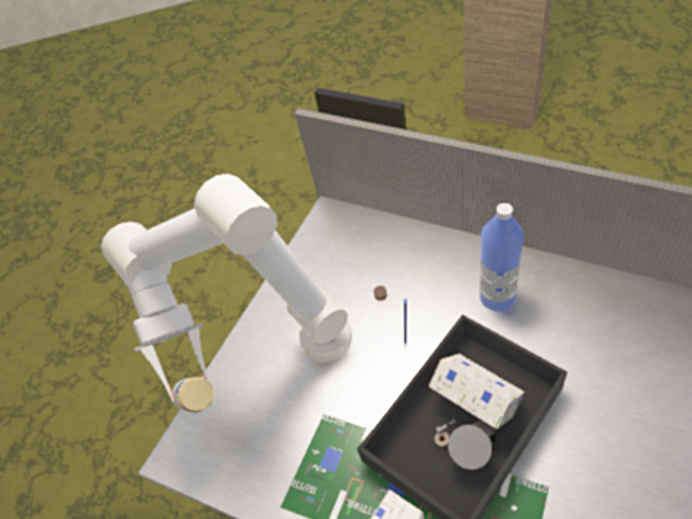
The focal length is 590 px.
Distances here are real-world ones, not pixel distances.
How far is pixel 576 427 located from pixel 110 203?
7.502ft

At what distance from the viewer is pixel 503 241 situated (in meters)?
1.19

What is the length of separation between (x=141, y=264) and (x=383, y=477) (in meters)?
0.63

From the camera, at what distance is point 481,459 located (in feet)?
3.65

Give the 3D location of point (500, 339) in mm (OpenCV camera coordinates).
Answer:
(336, 174, 1246)

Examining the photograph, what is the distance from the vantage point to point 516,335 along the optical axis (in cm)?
133.0

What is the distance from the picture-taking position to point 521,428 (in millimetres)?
1187

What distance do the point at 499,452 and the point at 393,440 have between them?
8.62 inches

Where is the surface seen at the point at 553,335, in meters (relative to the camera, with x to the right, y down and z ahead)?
(0.479, 0.174, 1.314)

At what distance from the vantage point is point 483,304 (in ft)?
4.57

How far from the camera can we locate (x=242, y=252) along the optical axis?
984 millimetres

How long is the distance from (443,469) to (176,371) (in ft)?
4.13

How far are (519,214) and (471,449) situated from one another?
1.922 feet

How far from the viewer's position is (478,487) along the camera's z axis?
1130mm

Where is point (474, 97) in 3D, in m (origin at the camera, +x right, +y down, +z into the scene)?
(0.585, -0.736, 2.643)

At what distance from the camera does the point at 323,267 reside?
154.7 cm

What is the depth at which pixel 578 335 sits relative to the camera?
1303 mm

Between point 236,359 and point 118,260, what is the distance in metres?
0.39
